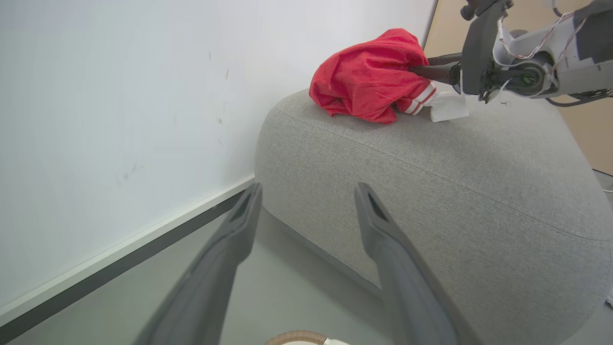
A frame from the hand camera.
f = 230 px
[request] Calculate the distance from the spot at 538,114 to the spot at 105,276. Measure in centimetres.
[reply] 90.4 centimeters
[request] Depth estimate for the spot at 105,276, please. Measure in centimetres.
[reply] 43.1 centimeters
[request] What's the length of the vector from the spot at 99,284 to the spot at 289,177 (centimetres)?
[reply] 42.3 centimeters
